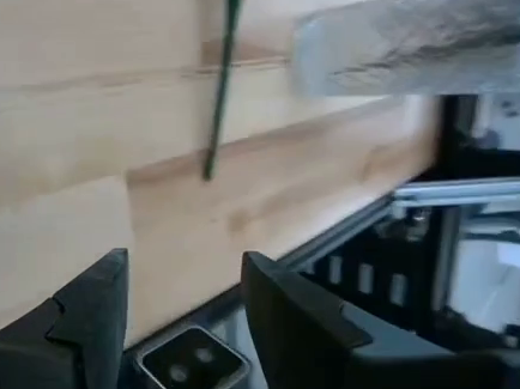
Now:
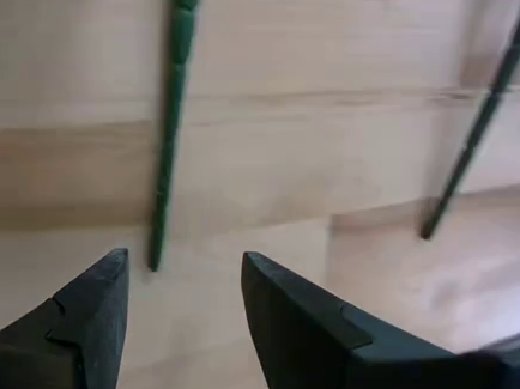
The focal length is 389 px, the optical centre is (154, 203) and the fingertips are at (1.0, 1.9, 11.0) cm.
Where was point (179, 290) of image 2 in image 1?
[5, 247]
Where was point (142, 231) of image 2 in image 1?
out of view
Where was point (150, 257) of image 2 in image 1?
out of view
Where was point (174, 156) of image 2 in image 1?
out of view
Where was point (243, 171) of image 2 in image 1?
[39, 145]
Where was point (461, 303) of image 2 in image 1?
[253, 223]
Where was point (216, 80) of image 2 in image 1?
[0, 75]
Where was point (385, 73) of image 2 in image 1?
[139, 59]
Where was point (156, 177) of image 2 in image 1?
out of view
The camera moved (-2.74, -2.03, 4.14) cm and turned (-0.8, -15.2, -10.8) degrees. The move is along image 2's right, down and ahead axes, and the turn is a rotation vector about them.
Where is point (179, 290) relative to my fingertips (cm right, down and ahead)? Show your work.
Match in image 1: (5, 247)
Lens distortion: small
With the camera's turn undone = (5, 247) rotated by (0.8, 15.2, 10.8) degrees = (110, 221)
Parallax in x = 110 − 179 = -69 px
Pixels from centre = 110 − 154 = -44 px
Depth = (focal length × move right − pixels from centre × move ahead) / parallax = (389 × (-2.74) − (-44) × 4.14) / (-69) = (-1065.86 − (-182.16)) / (-69) = -883.7 / (-69) = 12.8 cm
Right of the camera = (x − centre x) × depth / focal length = (179 − 154) × 12.8 / 389 = 0.8 cm
Down from the camera = (y − centre y) × depth / focal length = (290 − 203) × 12.8 / 389 = 2.9 cm
Offset = (right, down, depth) − fingertips = (0.8, 2.9, 12.8) − (1.0, 1.9, 11.0) = (-0.2, 1.0, 1.8) cm
If I closed now, would that point be between the fingertips? maybe
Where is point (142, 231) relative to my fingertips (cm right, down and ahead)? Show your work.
Match in image 1: out of view, so can't triangulate
Depth ≈ 11.7 cm
Right of the camera = (x − centre x) × depth / focal length = (142 − 154) × 11.7 / 389 = -0.4 cm
Down from the camera = (y − centre y) × depth / focal length = (231 − 203) × 11.7 / 389 = 0.8 cm
Offset = (right, down, depth) − fingertips = (-0.4, 0.8, 11.7) − (1.0, 1.9, 11.0) = (-1.4, -1.1, 0.7) cm
If I closed now, would that point be between the fingertips? maybe
